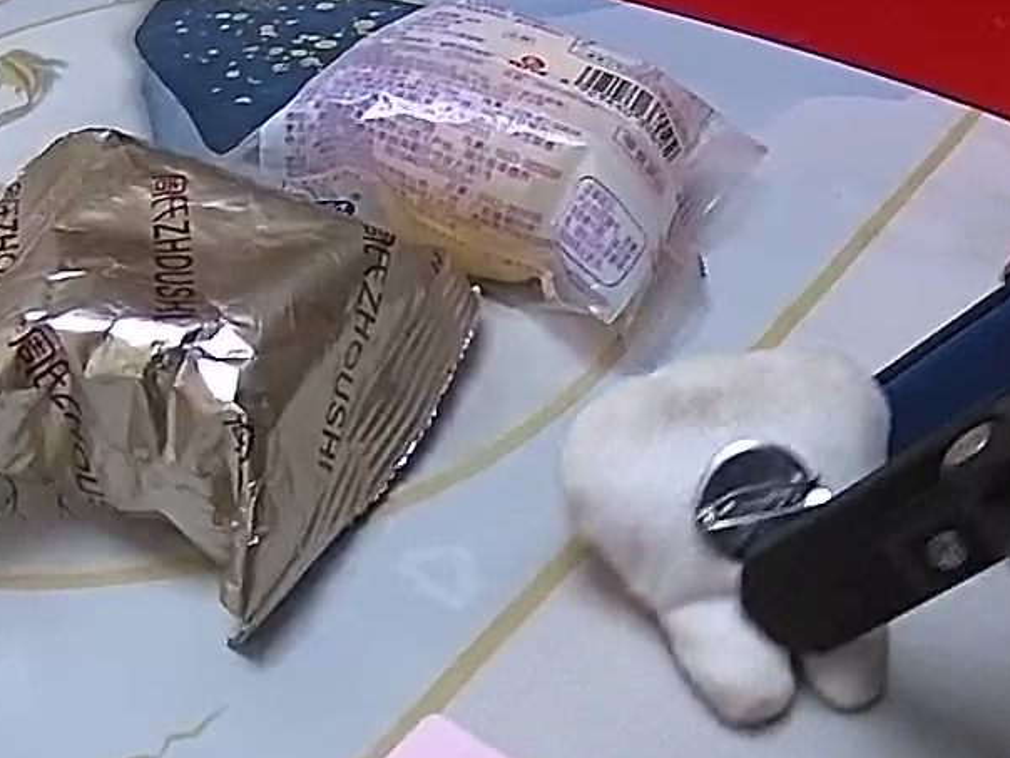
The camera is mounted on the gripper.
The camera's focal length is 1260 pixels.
If the robot picked up the gold foil bag at pixel (149, 330), it would carry it to the white snack pouch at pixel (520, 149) by moving it to the right in the frame.
The answer for where the white snack pouch is vertically in the image relative to the gold foil bag at pixel (149, 330) is up.
